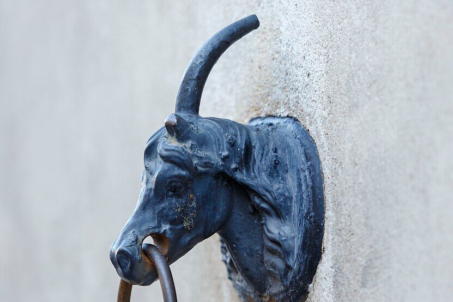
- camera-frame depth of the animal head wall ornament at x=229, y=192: 63.7 cm.
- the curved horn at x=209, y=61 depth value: 61.7 cm.
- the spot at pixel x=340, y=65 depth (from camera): 65.3 cm.
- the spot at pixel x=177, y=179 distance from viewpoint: 60.0 cm.
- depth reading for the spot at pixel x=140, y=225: 60.0 cm.
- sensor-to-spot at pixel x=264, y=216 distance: 65.0 cm.
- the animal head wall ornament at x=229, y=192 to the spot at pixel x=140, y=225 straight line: 7.0 cm.
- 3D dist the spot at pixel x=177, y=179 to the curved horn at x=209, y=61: 8.3 cm.
